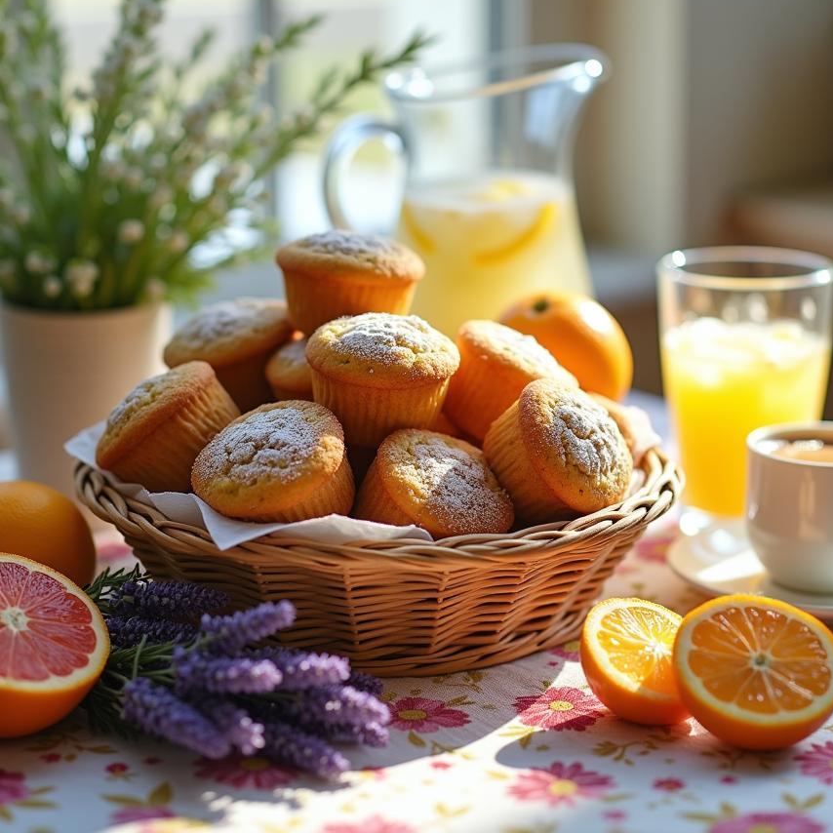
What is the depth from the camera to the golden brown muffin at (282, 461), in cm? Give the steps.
Edges: (190, 475), (352, 475)
Physical span across the view ≈ 7.0 cm
Span in the image = 352 - 190 = 162 px
Focal length ≈ 2270 px
Depth = focal length * physical span / span in the image = 2270 * 7.0 / 162 = 98.1 cm
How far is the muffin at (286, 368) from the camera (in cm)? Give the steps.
Edges: (294, 336), (294, 399)
Physical span across the view ≈ 3.0 cm
Span in the image = 399 - 336 = 63 px
Depth = focal length * physical span / span in the image = 2270 * 3.0 / 63 = 108.1 cm
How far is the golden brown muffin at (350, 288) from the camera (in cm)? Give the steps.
Edges: (285, 295), (423, 263)
Physical span across the view ≈ 6.8 cm
Span in the image = sqrt((423 - 285)^2 + (295 - 263)^2) = 142 px
Depth = focal length * physical span / span in the image = 2270 * 6.8 / 142 = 108.7 cm
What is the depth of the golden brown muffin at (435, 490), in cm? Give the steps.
Edges: (364, 477), (514, 516)
Physical span across the view ≈ 6.9 cm
Span in the image = sqrt((514 - 364)^2 + (516 - 477)^2) = 155 px
Depth = focal length * physical span / span in the image = 2270 * 6.9 / 155 = 101.1 cm
